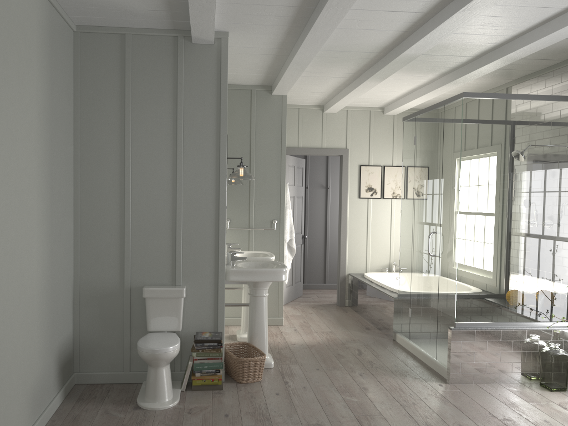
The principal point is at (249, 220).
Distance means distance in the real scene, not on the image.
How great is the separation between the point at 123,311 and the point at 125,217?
744 millimetres

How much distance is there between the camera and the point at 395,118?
6.82 m

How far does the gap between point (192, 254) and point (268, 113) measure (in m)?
2.41

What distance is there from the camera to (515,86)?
519 cm

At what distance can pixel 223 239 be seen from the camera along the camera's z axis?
154 inches

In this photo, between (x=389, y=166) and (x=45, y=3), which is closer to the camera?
(x=45, y=3)

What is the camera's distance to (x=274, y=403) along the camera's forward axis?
355 cm

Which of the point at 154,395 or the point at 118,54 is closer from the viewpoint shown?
the point at 154,395

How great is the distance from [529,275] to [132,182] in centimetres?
331

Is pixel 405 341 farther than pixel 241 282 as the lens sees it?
Yes

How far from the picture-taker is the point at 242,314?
16.9ft

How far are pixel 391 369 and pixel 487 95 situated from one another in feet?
8.00

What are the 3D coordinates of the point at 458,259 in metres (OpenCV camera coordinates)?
(1.70, 0.31, 3.99)

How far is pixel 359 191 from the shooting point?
682cm

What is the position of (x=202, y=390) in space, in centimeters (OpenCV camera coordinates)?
(-36, 131, 377)

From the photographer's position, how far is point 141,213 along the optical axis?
3850 mm

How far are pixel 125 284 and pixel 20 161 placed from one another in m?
1.44

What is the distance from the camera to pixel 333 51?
4.30 metres

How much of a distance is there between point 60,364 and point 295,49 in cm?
306

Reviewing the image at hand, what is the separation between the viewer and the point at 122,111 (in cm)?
380

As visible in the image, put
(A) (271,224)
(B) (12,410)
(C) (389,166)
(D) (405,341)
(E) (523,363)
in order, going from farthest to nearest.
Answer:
(C) (389,166)
(A) (271,224)
(D) (405,341)
(E) (523,363)
(B) (12,410)

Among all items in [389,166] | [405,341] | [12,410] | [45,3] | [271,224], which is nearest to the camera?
[12,410]

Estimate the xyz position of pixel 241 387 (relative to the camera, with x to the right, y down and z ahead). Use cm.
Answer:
(-7, 131, 385)
